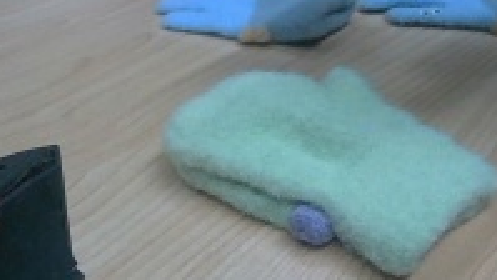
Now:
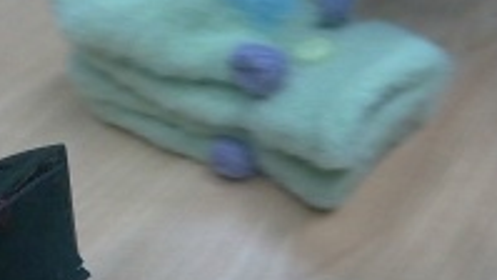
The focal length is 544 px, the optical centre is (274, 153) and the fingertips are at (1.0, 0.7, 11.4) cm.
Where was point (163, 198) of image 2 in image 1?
[250, 257]
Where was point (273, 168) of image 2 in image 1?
[349, 237]
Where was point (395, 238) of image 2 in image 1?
out of view
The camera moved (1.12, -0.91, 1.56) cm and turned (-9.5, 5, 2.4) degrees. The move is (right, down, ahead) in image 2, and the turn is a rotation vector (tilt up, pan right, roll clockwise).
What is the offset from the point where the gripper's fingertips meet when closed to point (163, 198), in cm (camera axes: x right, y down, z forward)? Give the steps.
Match in image 1: (250, 257)
Lens distortion: small
With the camera's turn undone = (250, 257) rotated by (9.5, -5, -2.4) degrees = (205, 168)
Disparity in x = 205 - 163 = 42 px
Pixels from centre = 205 - 274 = -69 px
Depth = (focal length × move right - pixels from centre × move ahead) / disparity = (544 × 1.12 - (-69) × 1.56) / 42 = (609.28 - (-107.64)) / 42 = 716.92 / 42 = 17.1 cm
Right of the camera = (x - centre x) × depth / focal length = (163 - 274) × 17.1 / 544 = -3.5 cm
Down from the camera = (y - centre y) × depth / focal length = (198 - 153) × 17.1 / 544 = 1.4 cm
From the fingertips = (right, down, depth) - fingertips = (-3.5, 1.4, 17.1) - (1.0, 0.7, 11.4) = (-4.5, 0.7, 5.7) cm
Between the fingers? no
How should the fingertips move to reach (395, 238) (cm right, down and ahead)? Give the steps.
Match in image 1: out of view, so can't triangulate
Depth by eye ≈ 15.4 cm
Right of the camera = (x - centre x) × depth / focal length = (395 - 274) × 15.4 / 544 = 3.4 cm
Down from the camera = (y - centre y) × depth / focal length = (238 - 153) × 15.4 / 544 = 2.4 cm
From the fingertips = (right, down, depth) - fingertips = (3.4, 2.4, 15.4) - (1.0, 0.7, 11.4) = (2.4, 1.7, 4.0) cm
Between the fingers? no
